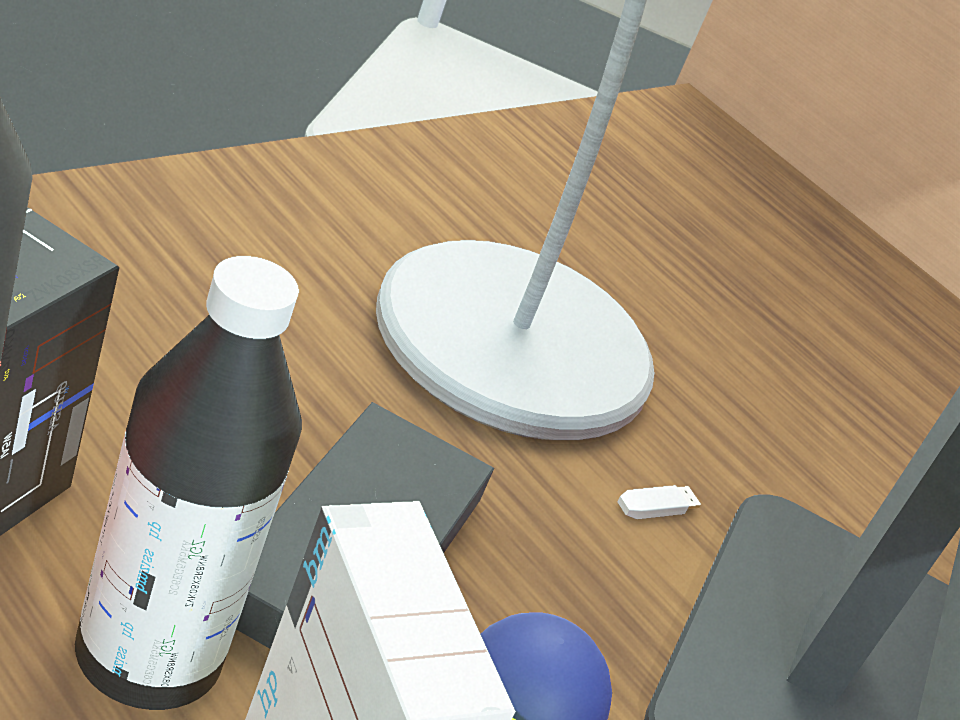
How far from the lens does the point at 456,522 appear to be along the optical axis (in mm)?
746

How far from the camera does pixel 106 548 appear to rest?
1.977 ft

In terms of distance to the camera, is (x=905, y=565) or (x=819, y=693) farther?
(x=819, y=693)

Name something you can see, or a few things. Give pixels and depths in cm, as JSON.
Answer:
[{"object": "bottle", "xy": [193, 496], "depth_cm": 56.4}]

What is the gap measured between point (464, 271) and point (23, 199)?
46.3 centimetres

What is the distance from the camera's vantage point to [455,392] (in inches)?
33.08

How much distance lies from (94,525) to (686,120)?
674mm

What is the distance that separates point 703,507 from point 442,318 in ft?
0.591

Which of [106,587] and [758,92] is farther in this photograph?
[758,92]

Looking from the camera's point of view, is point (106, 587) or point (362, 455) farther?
point (362, 455)

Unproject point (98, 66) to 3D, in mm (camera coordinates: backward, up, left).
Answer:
(-2584, 488, 634)

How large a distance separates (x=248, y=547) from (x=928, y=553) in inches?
11.95

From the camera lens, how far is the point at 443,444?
30.94 inches

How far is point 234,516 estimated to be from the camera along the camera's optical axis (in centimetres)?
57.5

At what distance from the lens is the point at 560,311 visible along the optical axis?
3.038ft

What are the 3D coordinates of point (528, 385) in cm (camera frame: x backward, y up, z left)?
(-85.9, -1.4, -2.7)

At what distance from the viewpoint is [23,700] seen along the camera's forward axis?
62.1cm

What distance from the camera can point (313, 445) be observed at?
79.2 cm
